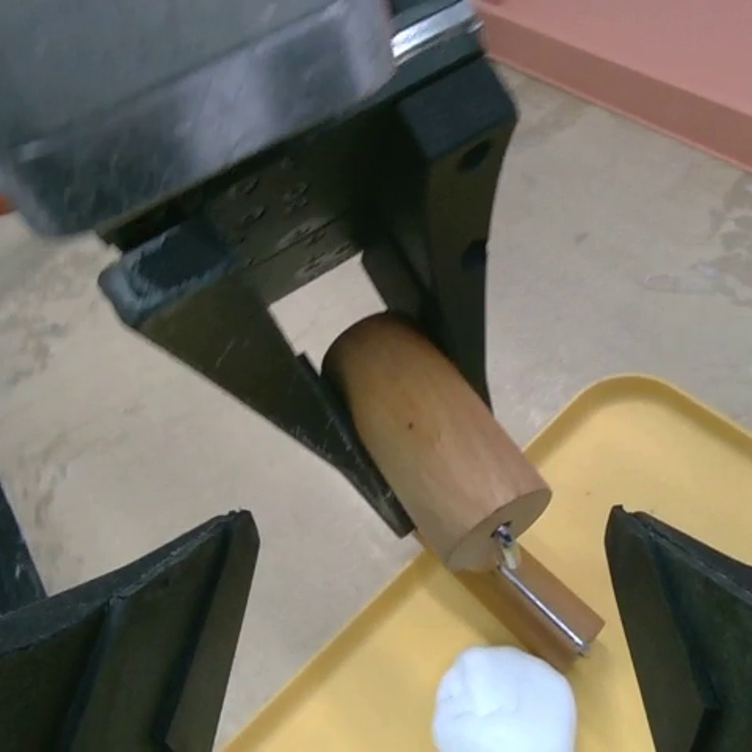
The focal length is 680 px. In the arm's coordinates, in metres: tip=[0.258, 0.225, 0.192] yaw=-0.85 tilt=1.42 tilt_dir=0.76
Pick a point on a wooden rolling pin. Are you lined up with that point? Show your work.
Wooden rolling pin: pixel (470, 489)
Where the gripper would land if lowered vertically: (433, 508)
Gap right in the picture ≈ 0.008 m
Gap up in the picture ≈ 0.002 m
Picture right, in the arm's axes = (cos(yaw), sin(yaw)) = (cos(-0.85), sin(-0.85)) = (0.660, -0.751)
Picture up, in the arm's axes = (-sin(yaw), cos(yaw)) = (0.751, 0.660)
Move = gap right * picture right + gap up * picture up = 0.008 * (0.660, -0.751) + 0.002 * (0.751, 0.660) = (0.007, -0.005) m
Target = tip + move = (0.258, 0.225) + (0.007, -0.005) = (0.265, 0.220) m
Distance to move = sqrt(0.007^2 + (-0.005)^2) = 0.009 m
Lined up (within 0.02 m)? 0.009 < 0.02, so yes
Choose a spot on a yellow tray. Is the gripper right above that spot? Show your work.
Yellow tray: pixel (636, 450)
Where the gripper would land if lowered vertically: (433, 508)
Gap right in the picture ≈ 0.057 m
Gap up in the picture ≈ 0.101 m
Picture right, in the arm's axes = (cos(yaw), sin(yaw)) = (cos(-0.85), sin(-0.85)) = (0.660, -0.751)
Picture up, in the arm's axes = (-sin(yaw), cos(yaw)) = (0.751, 0.660)
Move = gap right * picture right + gap up * picture up = 0.057 * (0.660, -0.751) + 0.101 * (0.751, 0.660) = (0.113, 0.024) m
Target = tip + move = (0.258, 0.225) + (0.113, 0.024) = (0.371, 0.249) m
Distance to move = sqrt(0.113^2 + 0.024^2) = 0.116 m
Lined up (within 0.02 m)? 0.116 >= 0.02, so no
